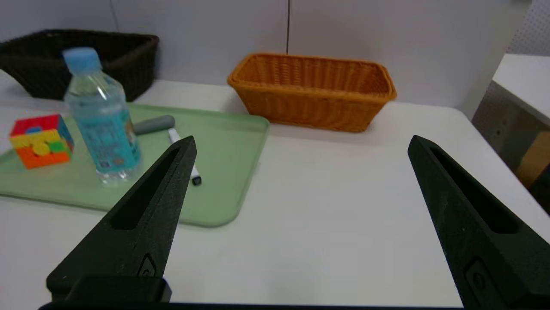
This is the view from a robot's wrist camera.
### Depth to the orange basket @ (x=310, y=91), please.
45.5 cm.

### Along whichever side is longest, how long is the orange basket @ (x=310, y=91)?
26.6 cm.

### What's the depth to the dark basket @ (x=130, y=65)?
55.4 cm.

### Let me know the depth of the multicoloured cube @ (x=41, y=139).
39.0 cm.

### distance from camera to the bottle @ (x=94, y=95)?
31.7 cm.

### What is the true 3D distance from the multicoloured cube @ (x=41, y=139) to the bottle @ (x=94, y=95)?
15.1 cm.

